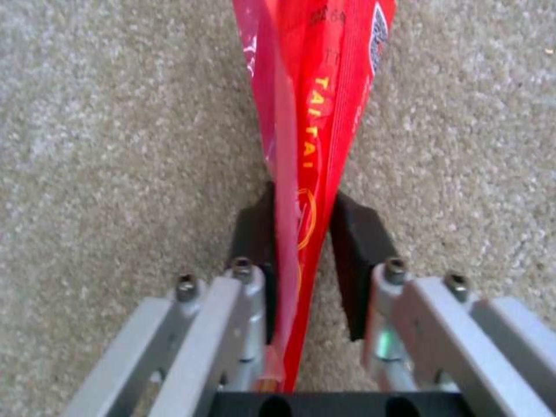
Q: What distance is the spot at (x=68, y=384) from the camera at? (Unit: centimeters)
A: 11.7 centimeters.
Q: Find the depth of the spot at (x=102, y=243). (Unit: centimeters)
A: 12.4 centimeters.
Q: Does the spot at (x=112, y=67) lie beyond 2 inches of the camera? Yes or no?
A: Yes.
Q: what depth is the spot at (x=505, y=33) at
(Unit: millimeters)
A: 129 millimeters.
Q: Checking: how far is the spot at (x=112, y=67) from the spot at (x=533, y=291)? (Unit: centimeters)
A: 20.1 centimeters.
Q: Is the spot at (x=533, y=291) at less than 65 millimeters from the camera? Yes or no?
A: No.
